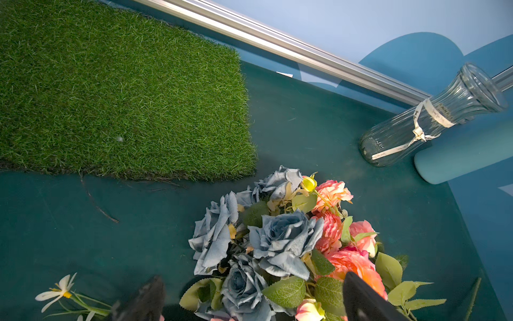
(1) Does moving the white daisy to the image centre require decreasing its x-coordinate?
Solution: No.
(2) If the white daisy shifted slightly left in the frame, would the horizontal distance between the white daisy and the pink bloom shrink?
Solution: No.
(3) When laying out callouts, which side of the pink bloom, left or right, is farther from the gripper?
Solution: Right.
